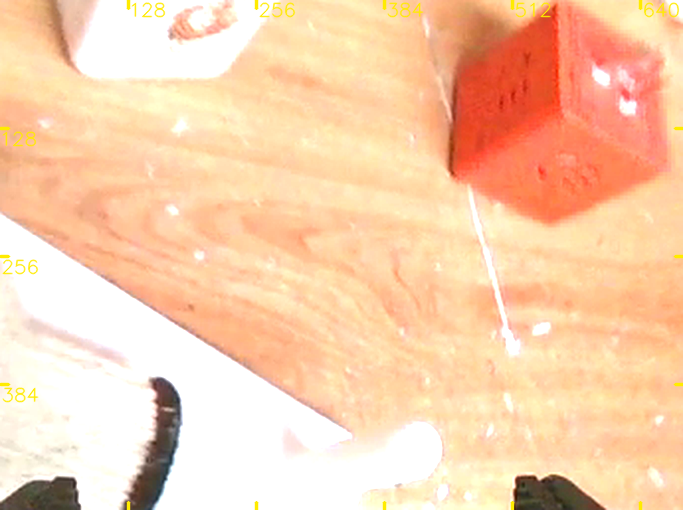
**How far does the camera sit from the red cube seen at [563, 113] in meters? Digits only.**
0.277

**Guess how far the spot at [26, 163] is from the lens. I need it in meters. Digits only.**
0.230

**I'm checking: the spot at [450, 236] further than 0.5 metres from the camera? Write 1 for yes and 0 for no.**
0

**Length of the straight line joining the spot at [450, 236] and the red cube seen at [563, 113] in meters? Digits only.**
0.065

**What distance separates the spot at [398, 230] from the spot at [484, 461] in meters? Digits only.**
0.090

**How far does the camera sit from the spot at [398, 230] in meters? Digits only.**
0.298

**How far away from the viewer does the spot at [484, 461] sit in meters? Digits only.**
0.280

